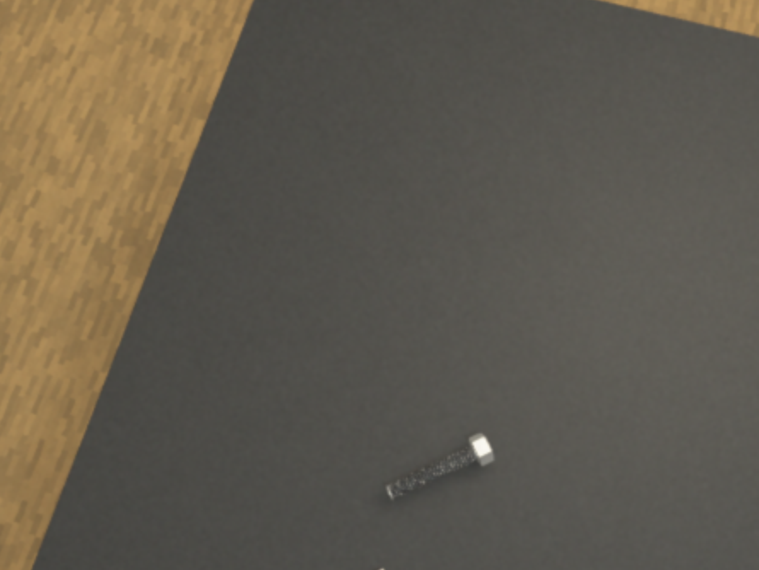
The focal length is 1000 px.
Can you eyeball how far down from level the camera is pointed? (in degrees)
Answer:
70
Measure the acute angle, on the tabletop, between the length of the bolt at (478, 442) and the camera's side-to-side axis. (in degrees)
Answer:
25
